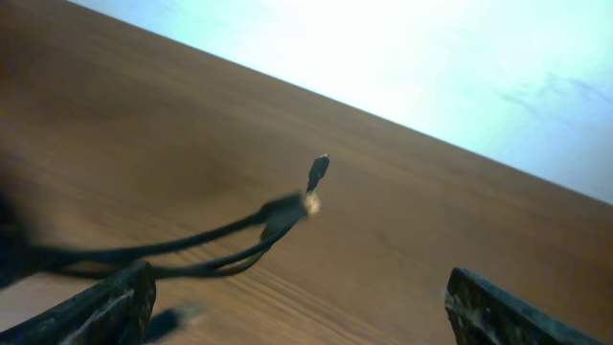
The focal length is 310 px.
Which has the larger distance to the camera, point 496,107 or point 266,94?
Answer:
Point 266,94.
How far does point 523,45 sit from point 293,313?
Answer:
About 19.8 inches.
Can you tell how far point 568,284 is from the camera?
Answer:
About 18.7 inches.
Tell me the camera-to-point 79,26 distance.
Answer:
About 27.5 inches.
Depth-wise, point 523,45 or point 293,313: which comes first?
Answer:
Point 293,313.
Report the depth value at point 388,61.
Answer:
About 21.8 inches.
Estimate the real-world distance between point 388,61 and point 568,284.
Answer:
About 18.0 inches.
